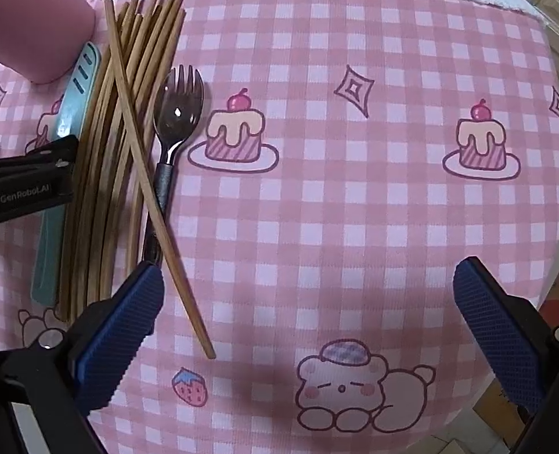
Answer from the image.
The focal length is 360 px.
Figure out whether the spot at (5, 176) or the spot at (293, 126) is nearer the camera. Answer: spot at (5, 176)
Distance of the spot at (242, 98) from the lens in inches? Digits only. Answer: 8.2
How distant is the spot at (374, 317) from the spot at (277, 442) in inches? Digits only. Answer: 4.0
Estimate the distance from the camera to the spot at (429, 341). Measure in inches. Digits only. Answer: 7.5
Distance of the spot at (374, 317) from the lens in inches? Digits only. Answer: 7.7
